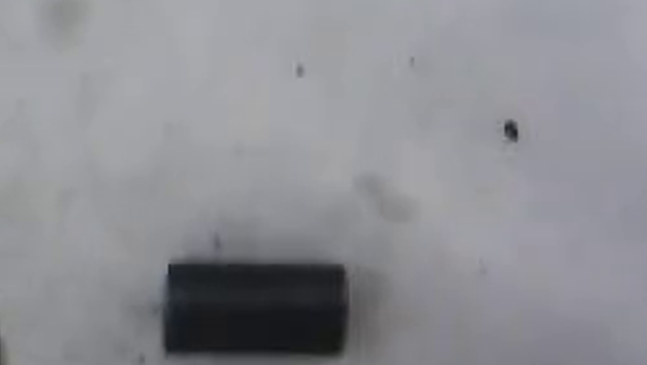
To pick up the sleeve, how wide is it across (millimeters)? Number only.
17
Say the depth of the sleeve. Give it in millimeters. Number only.
231
real length of the sleeve (millimeters)? Number only.
33
